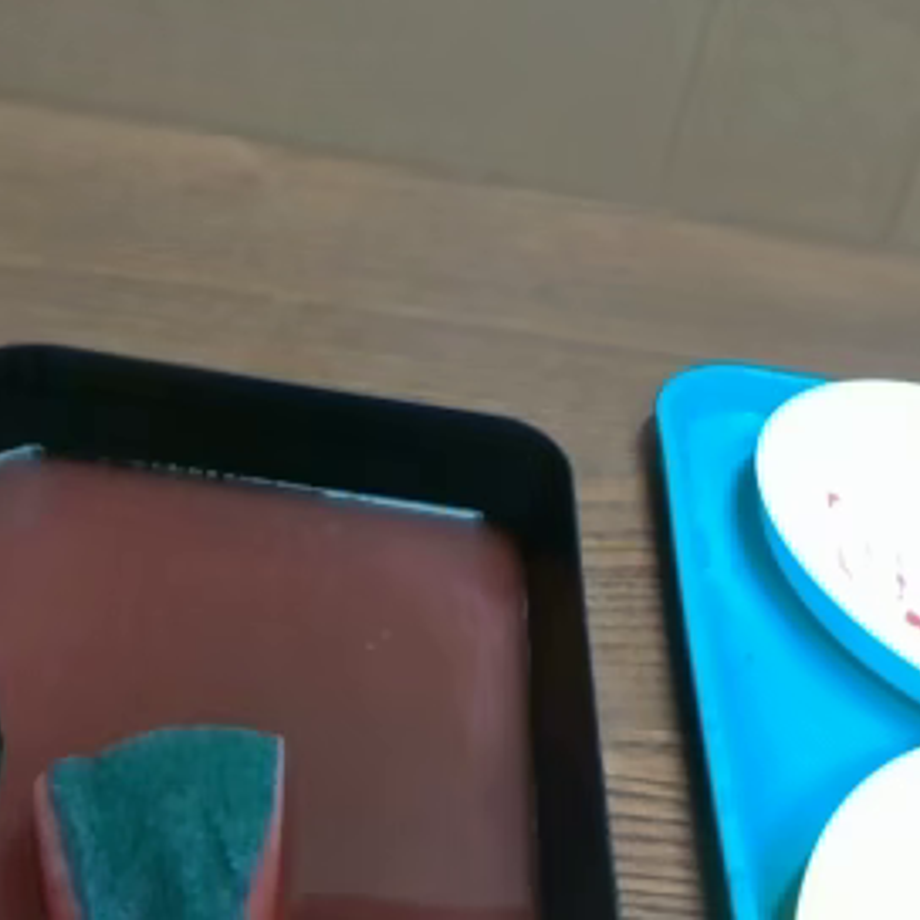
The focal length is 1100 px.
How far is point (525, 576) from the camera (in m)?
0.346
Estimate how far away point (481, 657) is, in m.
0.315
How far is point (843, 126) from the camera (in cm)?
63.1
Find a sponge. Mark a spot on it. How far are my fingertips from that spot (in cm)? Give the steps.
Where the fingertips would meet: pixel (520, 703), depth ~ 9.5 cm
Sponge: pixel (157, 813), depth ~ 22.9 cm
Forward = object depth - fingertip depth = 22.9 - 9.5 = 13.4 cm
Right of the fingertips ~ -7.7 cm
Down from the fingertips ~ 7.1 cm
Distance = sqrt(forward**2 + right**2 + down**2) = sqrt(13.4**2 + (-7.7)**2 + 7.1**2) = 17.0 cm
